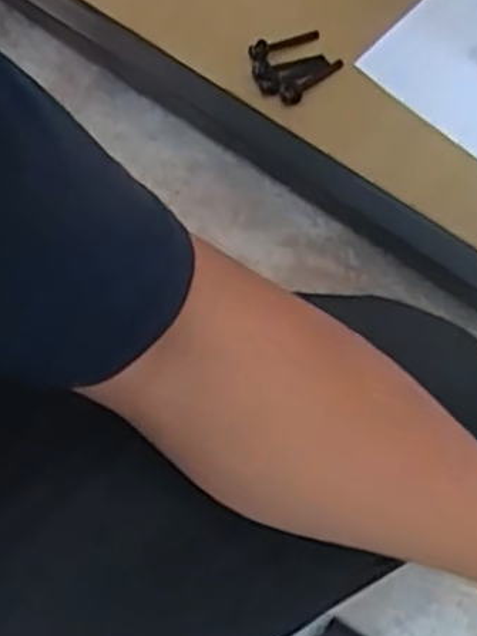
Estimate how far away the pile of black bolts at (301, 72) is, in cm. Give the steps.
Opposite edges: (255, 84), (319, 33)
Real size ≈ 5.7 cm
Size in pixels = sqrt((319 - 255)^2 + (84 - 33)^2) = 82 px
Focal length ≈ 860 px
Depth = focal length * real size / size in pixels = 860 * 5.7 / 82 = 59.8 cm
